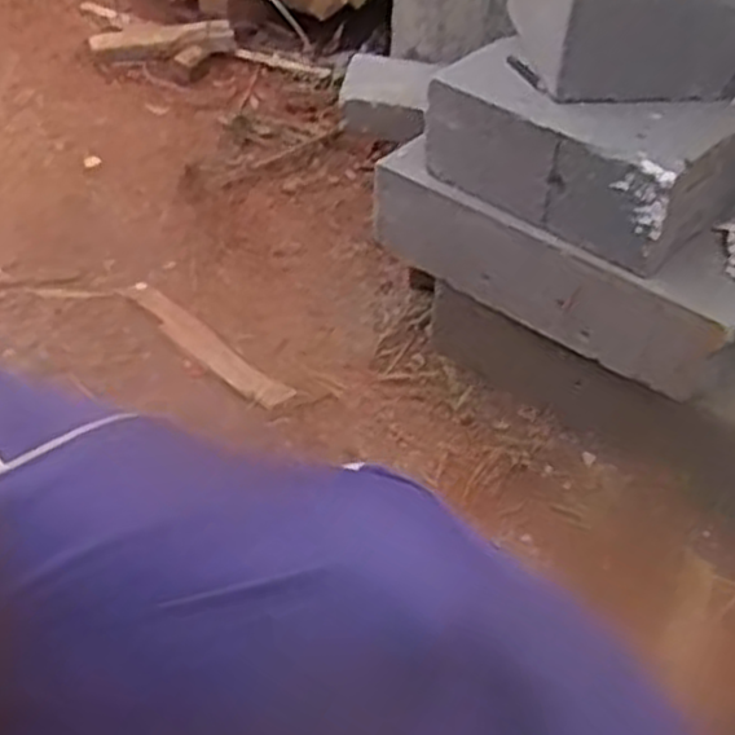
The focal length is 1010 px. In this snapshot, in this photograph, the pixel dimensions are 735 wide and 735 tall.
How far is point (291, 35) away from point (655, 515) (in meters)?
1.108

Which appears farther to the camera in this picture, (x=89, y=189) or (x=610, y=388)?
(x=89, y=189)

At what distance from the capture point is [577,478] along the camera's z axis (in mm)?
992

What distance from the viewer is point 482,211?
3.169ft

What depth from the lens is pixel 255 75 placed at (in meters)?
1.657

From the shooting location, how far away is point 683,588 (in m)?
0.910

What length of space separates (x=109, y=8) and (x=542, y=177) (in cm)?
114.3

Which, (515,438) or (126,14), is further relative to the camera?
(126,14)

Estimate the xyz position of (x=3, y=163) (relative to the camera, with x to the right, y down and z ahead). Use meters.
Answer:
(-0.512, -0.287, 1.416)

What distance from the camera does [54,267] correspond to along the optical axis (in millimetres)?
1231

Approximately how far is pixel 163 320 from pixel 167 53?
2.286ft

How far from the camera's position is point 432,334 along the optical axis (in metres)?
1.094

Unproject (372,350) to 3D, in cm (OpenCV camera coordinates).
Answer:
(0.5, -1.9, 111.2)

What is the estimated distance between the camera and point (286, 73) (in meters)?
1.661

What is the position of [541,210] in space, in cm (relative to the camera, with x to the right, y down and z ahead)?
(15.7, -14.2, 92.0)

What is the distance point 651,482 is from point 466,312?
0.247 metres

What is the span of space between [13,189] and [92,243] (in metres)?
0.200

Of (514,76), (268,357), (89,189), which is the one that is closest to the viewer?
(514,76)

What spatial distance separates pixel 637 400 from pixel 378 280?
15.49 inches

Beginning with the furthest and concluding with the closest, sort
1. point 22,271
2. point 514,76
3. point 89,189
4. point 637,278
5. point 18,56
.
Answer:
point 18,56, point 89,189, point 22,271, point 514,76, point 637,278

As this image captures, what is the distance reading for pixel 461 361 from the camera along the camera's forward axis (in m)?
1.083

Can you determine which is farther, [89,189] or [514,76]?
[89,189]

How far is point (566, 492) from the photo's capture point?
0.968 m
